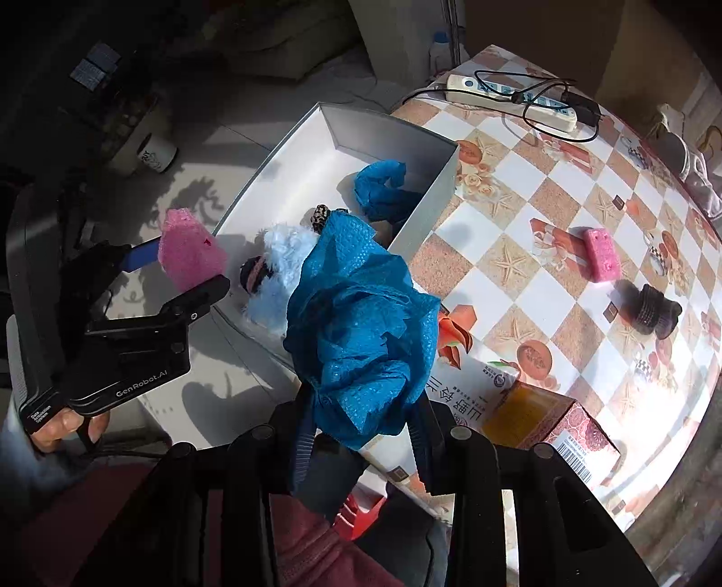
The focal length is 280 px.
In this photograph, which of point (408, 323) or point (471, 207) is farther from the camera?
point (471, 207)

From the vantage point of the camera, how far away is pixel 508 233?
31.3cm

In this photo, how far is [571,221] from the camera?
291mm

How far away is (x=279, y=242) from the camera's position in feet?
0.996

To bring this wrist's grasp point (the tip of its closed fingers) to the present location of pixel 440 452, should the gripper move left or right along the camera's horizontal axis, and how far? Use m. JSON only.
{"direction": "right", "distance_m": 0.021}

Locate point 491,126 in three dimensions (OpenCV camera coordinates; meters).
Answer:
(0.201, -0.285, 0.336)

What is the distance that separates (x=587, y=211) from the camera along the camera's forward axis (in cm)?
28.4

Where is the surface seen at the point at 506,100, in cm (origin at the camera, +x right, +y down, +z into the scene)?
(21.7, -31.7, 29.5)

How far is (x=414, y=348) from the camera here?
0.088m

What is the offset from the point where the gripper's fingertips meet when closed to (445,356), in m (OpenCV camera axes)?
(0.076, 0.009, 0.121)

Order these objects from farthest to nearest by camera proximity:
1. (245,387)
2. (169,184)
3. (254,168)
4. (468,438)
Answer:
(169,184)
(254,168)
(245,387)
(468,438)

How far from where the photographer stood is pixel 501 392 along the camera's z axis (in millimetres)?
235

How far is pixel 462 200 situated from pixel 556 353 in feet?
0.757

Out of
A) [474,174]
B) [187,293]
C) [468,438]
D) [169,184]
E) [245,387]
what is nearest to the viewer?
[468,438]

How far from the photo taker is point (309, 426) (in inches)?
3.52

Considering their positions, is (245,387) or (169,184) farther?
(169,184)

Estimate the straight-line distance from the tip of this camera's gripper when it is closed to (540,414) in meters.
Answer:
0.152

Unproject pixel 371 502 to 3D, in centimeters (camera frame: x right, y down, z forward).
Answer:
(2.6, 63.8, 75.6)

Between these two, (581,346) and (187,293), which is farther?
(581,346)

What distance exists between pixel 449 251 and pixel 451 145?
13.1cm

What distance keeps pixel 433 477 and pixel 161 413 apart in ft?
5.307

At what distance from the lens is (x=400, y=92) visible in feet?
3.394

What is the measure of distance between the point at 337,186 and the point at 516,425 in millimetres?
372

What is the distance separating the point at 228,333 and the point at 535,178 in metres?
1.145

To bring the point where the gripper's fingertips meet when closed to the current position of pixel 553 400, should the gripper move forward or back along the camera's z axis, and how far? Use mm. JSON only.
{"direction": "forward", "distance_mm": 43}

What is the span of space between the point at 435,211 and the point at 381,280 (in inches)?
9.72

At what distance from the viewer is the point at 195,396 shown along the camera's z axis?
107.4 cm
